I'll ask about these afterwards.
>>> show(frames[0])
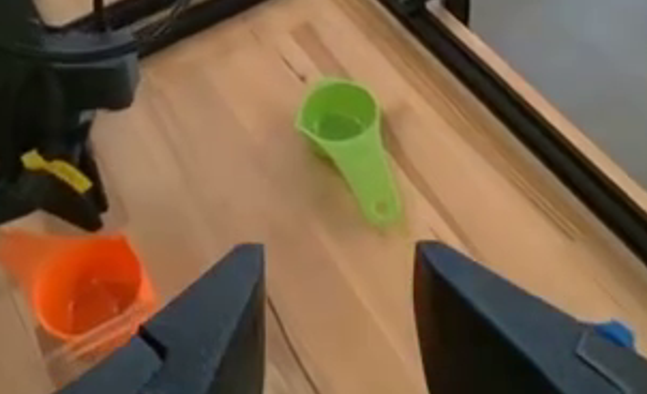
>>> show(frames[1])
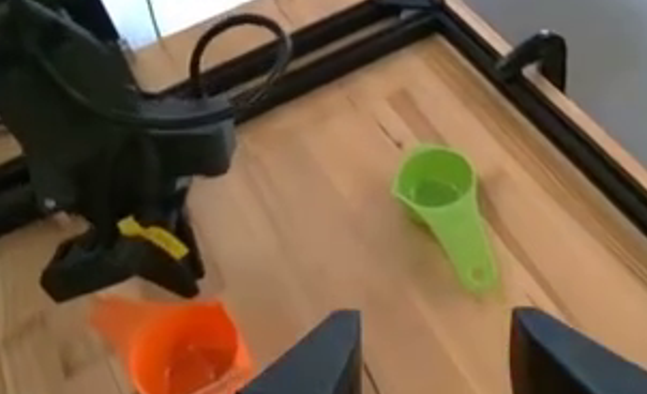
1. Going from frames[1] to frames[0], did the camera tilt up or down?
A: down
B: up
A: down
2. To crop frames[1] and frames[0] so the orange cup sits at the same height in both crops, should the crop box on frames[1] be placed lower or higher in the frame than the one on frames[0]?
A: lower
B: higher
A: lower
